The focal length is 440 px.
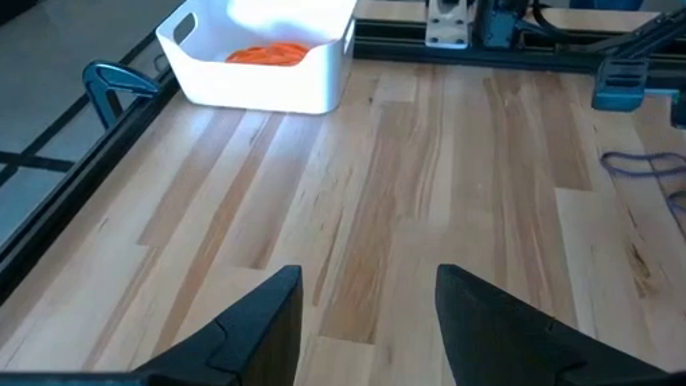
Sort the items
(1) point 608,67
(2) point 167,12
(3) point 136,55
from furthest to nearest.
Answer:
(2) point 167,12
(3) point 136,55
(1) point 608,67

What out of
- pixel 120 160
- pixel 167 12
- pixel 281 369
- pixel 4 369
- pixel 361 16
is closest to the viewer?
pixel 281 369

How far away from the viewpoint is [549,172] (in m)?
0.395

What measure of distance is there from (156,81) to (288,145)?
0.182 metres

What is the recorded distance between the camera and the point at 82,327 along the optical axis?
29.7 cm

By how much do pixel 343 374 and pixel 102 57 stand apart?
107.86 inches

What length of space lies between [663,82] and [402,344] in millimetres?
272

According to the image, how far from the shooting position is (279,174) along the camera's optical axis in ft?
1.332

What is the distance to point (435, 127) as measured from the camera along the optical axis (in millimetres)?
449

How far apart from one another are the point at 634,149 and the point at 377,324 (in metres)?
0.307

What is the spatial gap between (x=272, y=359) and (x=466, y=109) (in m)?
0.438

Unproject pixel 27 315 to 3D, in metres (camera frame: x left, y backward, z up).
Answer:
(0.228, -0.305, -0.088)

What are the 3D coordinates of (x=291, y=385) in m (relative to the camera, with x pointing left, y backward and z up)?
(0.011, -0.088, -0.040)

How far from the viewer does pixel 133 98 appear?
0.505m

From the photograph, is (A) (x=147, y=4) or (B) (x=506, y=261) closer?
(B) (x=506, y=261)

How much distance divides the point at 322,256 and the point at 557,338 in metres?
0.276

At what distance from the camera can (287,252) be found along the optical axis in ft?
1.116

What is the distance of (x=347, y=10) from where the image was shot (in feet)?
1.541

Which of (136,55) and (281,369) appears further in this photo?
(136,55)

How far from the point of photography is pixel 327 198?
0.381 metres

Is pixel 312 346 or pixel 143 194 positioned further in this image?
pixel 143 194

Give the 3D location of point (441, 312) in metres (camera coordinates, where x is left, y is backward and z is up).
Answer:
(-0.023, -0.100, -0.028)

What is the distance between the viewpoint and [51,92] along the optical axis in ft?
7.237
